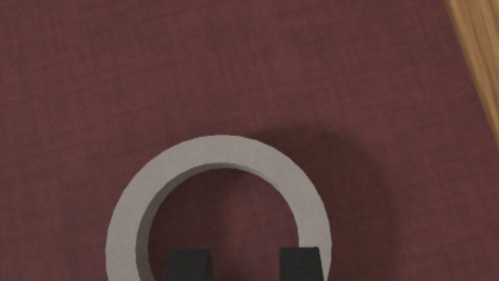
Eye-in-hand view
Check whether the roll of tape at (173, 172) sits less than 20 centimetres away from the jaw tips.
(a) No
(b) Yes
(b) Yes
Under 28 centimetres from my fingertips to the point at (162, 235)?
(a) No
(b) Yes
(b) Yes
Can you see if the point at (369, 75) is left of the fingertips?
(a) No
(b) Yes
(a) No
